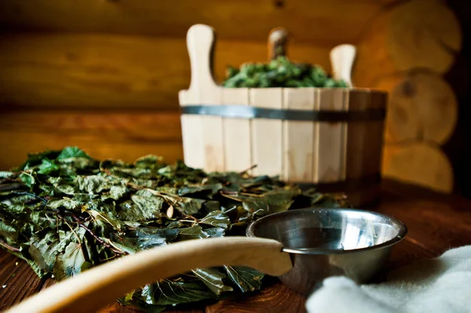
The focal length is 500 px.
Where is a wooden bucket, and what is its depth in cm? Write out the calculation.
Pixel: (282, 129)
Endpoints: (179, 98), (380, 159)
Size in the image = √((380 − 179)² + (159 − 98)²) = 210 px
Real size ≈ 30.0 cm
Distance = focal length × real size / size in the image = 500 × 30.0 / 210 = 71.4 cm
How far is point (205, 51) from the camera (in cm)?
75.5
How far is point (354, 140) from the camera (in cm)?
72.0
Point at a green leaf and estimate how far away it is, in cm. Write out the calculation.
Pixel: (175, 292)
Endpoints: (141, 294), (210, 291)
Size in the image = √((210 − 141)² + (294 − 291)²) = 69 px
Real size ≈ 6.3 cm
Distance = focal length × real size / size in the image = 500 × 6.3 / 69 = 45.7 cm
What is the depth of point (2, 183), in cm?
57.9
